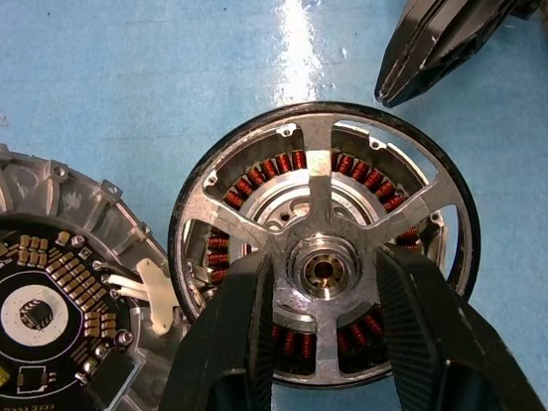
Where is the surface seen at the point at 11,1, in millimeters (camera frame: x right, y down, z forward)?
(-148, -115, 222)

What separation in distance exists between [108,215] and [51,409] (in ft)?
0.180

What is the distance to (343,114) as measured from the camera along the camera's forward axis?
0.095 metres

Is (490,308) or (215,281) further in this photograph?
(490,308)

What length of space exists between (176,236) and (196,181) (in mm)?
17

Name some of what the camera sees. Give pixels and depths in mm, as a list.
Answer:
- circuit-faced lid [49,304]: 104 mm
- tilted black-rimmed spoked rotor [325,244]: 99 mm

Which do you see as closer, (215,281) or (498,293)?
(215,281)

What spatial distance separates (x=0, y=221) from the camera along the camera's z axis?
0.102 m

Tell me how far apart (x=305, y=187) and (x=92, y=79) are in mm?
152

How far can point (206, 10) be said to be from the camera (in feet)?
0.693

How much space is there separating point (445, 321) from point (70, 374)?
0.092 metres

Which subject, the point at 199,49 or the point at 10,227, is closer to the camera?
the point at 10,227

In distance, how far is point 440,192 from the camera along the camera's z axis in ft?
0.311

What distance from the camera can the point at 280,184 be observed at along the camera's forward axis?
10.9 cm

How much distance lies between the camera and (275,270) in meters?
0.103

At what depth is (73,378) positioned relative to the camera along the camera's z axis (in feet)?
0.329

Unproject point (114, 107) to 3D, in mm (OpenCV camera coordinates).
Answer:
(-80, -49, 197)

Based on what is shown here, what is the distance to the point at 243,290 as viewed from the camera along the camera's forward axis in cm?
7.7
